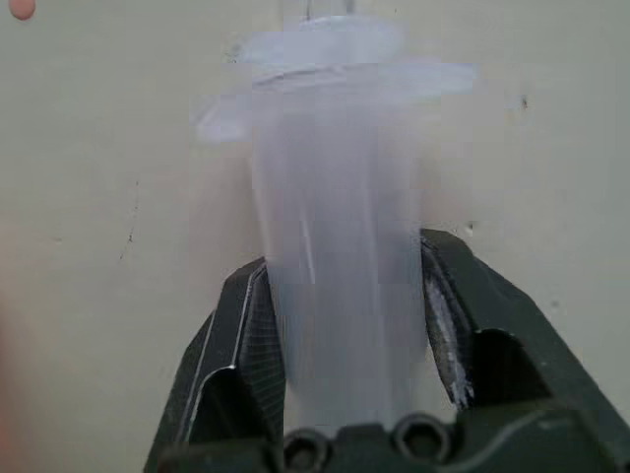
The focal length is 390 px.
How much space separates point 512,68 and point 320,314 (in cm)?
8.1

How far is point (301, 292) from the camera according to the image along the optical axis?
82 mm

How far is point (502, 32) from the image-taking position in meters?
0.10

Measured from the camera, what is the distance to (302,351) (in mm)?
84

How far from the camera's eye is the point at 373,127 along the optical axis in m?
0.08

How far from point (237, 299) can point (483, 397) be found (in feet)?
0.16

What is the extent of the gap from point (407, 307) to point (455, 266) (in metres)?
0.01

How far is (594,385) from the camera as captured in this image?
0.06 m

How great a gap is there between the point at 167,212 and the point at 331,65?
67 millimetres

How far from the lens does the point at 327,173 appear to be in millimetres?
77

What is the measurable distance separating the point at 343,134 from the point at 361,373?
5.0cm

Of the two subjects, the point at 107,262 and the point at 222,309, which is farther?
the point at 107,262

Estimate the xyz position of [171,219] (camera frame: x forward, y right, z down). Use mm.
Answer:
(117, -42, -5)

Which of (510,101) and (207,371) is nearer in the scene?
(207,371)

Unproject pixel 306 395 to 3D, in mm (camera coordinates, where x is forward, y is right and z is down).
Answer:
(85, -1, 35)

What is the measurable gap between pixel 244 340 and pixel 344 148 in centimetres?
4.1

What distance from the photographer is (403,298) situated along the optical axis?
0.08 m

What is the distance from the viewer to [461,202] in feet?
0.33

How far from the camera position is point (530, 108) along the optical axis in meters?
0.10

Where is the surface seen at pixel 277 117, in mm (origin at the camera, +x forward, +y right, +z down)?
(77, -7, -23)

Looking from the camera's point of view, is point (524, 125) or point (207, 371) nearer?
point (207, 371)
